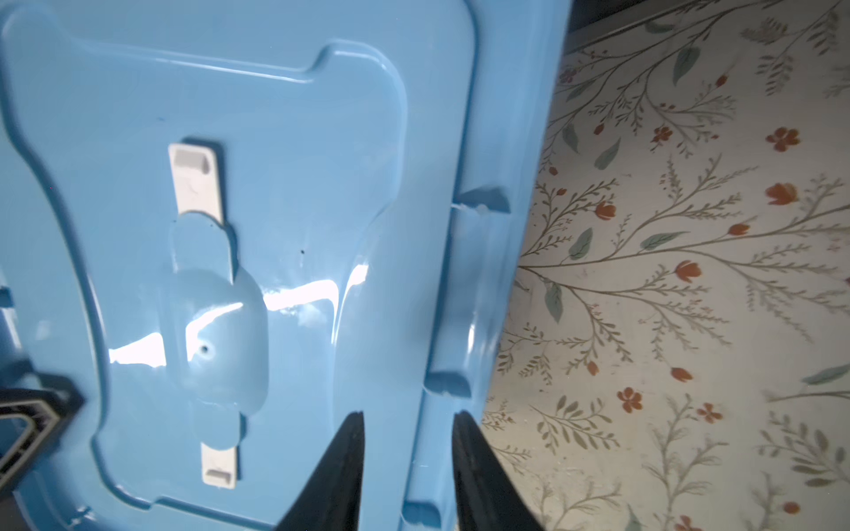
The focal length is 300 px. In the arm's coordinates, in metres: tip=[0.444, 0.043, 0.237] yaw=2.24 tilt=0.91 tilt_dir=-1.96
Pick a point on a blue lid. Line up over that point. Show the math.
Blue lid: pixel (367, 113)
Going straight down, the gripper lands at: (533, 378)
Gap right in the image ≈ 0.000 m
Gap up in the image ≈ 0.095 m
Image right, in the arm's axes = (cos(yaw), sin(yaw)) = (cos(2.24), sin(2.24)) = (-0.620, 0.784)
Image up, in the arm's axes = (-sin(yaw), cos(yaw)) = (-0.784, -0.620)
Move = gap right × image right + gap up × image up = 0.000 × (-0.620, 0.784) + 0.095 × (-0.784, -0.620) = (-0.074, -0.059) m
Goal = tip + move = (0.444, 0.043) + (-0.074, -0.059) = (0.370, -0.016) m
Distance to move = √((-0.074)² + (-0.059)²) = 0.095 m
Lined up before the move (within 0.02 m)? 0.095 ≥ 0.02, so no
